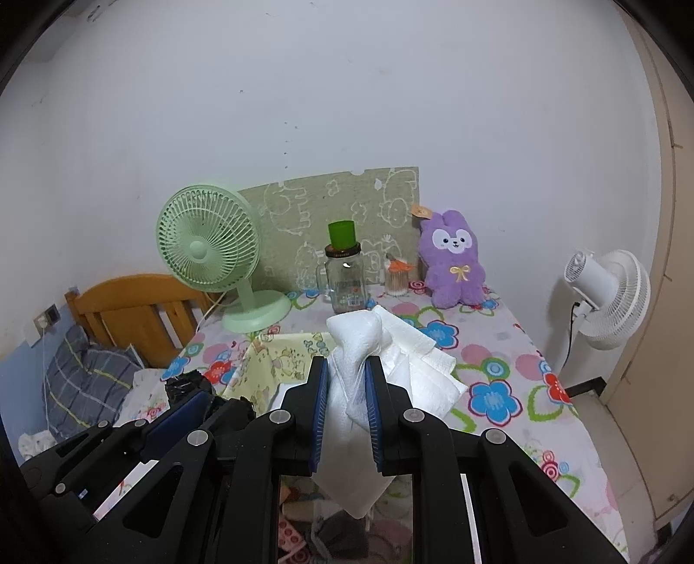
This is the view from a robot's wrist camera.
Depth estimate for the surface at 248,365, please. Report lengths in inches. Around 12.2 inches.
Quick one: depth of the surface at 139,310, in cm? Around 73.3 centimetres.
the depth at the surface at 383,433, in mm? Around 72 millimetres.
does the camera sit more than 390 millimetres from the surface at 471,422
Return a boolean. False
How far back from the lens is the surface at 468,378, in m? Around 0.350 metres.
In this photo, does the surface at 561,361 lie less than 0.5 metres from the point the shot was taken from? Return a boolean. False
